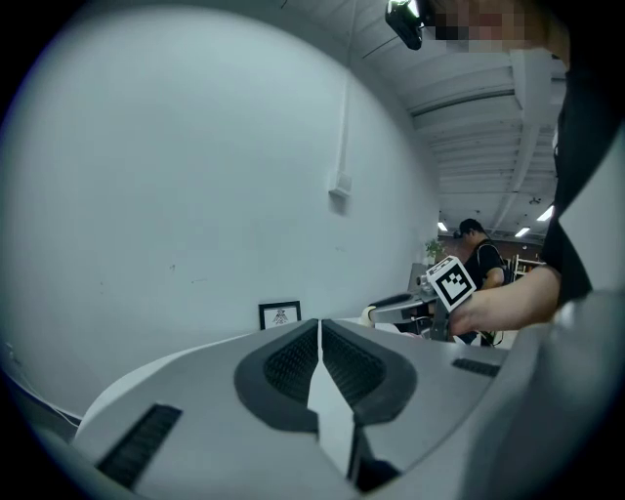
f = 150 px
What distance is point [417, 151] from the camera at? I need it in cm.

113.1 cm.

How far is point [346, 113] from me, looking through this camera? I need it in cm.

57.4 cm.

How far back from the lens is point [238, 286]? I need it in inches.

16.3 in.

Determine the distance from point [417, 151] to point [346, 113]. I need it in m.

1.069 m.

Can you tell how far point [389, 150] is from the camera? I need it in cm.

80.8 cm.

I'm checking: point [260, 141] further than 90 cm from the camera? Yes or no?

No.

